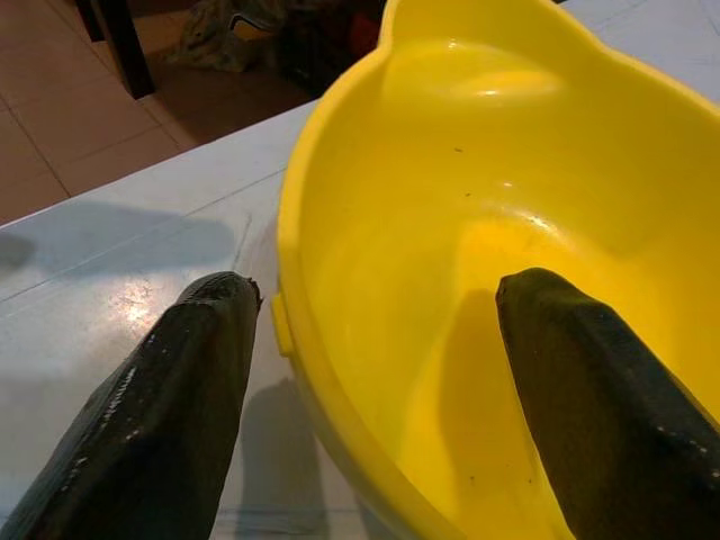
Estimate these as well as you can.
[request] Give the 3D distance separating the spot at pixel 492,181 and the spot at pixel 440,462.
[reply] The distance is about 0.087 m.
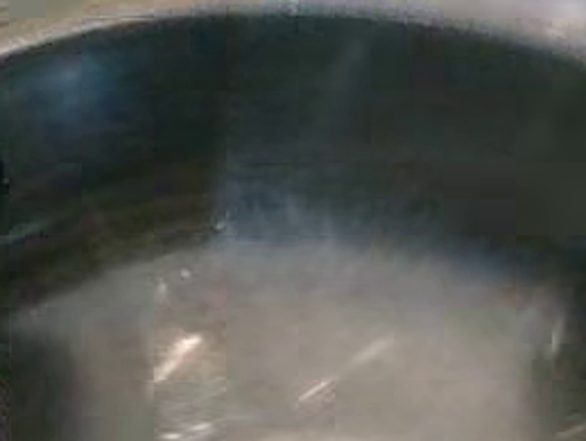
[request] Give the 3D distance separating the spot at pixel 329,107 and the spot at pixel 460,358.
[reply] The distance is about 0.032 m.
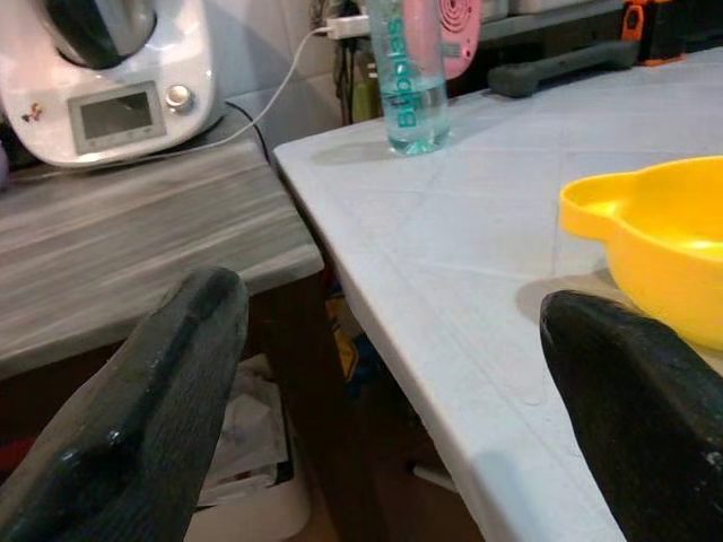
[request] Give the 3D distance separating the spot at pixel 133,23 and the spot at pixel 298,234.
[reply] The distance is about 0.496 m.
